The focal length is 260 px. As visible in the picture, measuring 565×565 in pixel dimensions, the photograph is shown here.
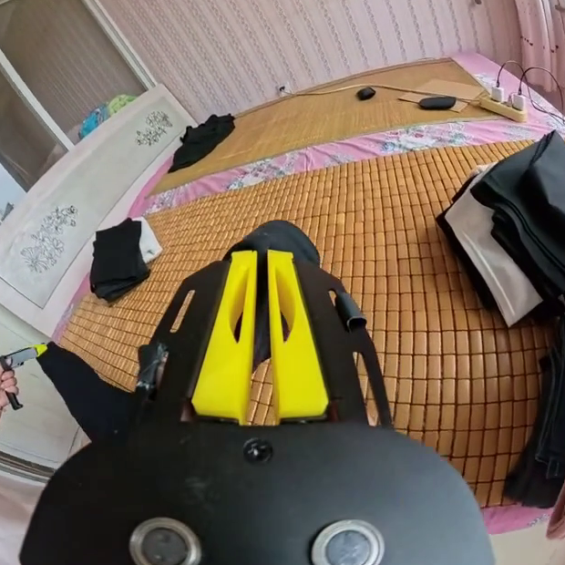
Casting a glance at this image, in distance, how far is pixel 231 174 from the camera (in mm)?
1026

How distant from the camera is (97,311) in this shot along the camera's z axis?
2.880ft

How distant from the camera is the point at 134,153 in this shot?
1.304 m

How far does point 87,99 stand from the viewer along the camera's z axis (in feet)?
3.579

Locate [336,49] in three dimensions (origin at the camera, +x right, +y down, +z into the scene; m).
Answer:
(0.347, -1.306, 1.066)

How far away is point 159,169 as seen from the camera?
145.7 centimetres

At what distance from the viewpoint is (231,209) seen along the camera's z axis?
86.1 cm

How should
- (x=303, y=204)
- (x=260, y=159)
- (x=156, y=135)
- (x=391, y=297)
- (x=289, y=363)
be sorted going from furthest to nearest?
1. (x=156, y=135)
2. (x=260, y=159)
3. (x=303, y=204)
4. (x=391, y=297)
5. (x=289, y=363)

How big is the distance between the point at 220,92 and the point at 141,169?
0.771 meters

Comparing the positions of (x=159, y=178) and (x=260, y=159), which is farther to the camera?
(x=159, y=178)

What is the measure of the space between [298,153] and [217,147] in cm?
67.7

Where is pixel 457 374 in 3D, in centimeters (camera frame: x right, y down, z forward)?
(27.3, 14.8, 33.8)

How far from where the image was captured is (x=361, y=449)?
0.162 ft

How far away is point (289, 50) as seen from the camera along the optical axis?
111.8 cm

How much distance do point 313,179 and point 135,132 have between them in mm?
1324

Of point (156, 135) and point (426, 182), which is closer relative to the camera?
point (426, 182)

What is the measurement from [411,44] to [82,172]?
199.5 centimetres

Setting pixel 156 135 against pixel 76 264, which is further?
pixel 156 135

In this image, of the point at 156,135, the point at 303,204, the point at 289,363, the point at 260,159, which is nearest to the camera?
the point at 289,363

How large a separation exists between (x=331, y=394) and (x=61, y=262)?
1.490m

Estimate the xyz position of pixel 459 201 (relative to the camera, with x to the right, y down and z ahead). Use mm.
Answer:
(321, -133, 384)

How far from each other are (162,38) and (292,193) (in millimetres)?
1545

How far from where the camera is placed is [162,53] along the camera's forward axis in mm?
1153
